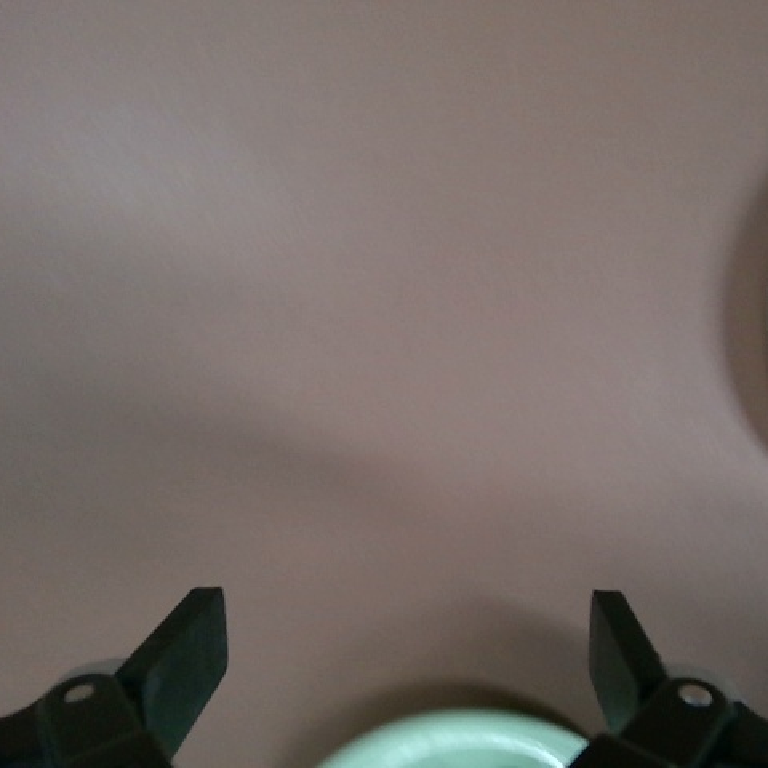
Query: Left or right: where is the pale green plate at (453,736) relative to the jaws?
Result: Right.
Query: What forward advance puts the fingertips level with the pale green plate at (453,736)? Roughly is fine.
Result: Approximately 4 in.
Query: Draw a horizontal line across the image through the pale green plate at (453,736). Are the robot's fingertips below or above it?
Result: Above.
